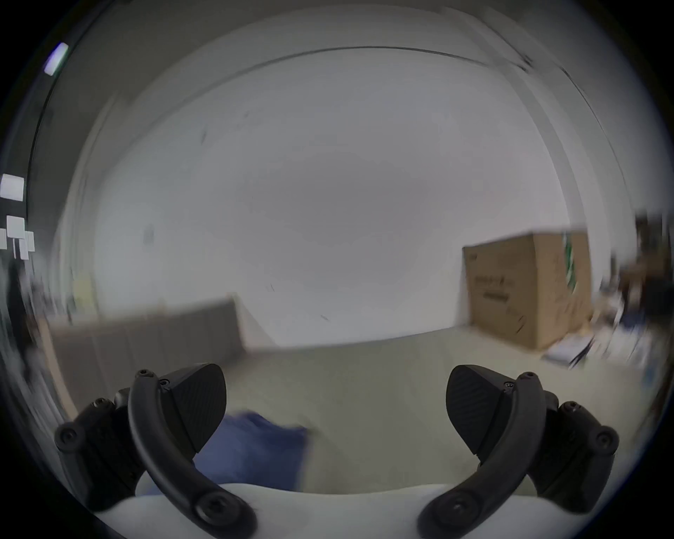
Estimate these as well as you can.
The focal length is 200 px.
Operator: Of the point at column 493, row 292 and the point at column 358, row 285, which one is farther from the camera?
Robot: The point at column 358, row 285
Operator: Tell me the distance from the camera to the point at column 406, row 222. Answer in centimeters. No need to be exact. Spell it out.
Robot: One hundred thirteen centimetres
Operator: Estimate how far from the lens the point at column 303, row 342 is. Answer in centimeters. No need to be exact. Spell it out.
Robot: One hundred fifteen centimetres
